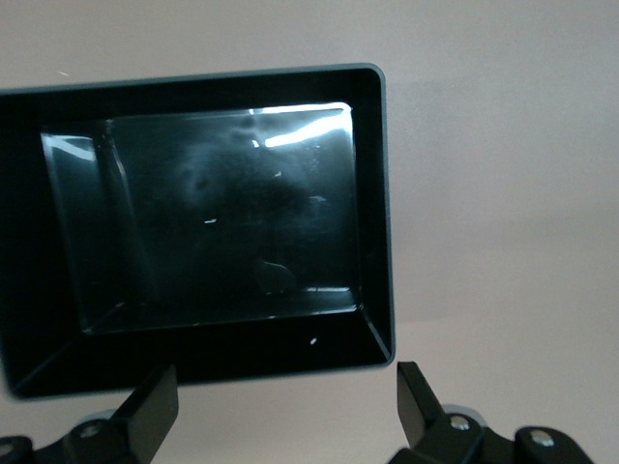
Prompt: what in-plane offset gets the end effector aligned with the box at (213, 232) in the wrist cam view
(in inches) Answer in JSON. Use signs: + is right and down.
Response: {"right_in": -3.5, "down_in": -1.3}

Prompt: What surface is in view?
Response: It is a plain, pale, off-white surface.

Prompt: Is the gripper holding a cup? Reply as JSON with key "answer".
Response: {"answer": "no"}

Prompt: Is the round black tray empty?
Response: The tray is rectangular, not round.

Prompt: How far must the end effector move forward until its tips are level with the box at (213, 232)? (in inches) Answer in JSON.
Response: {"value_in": 9.2}

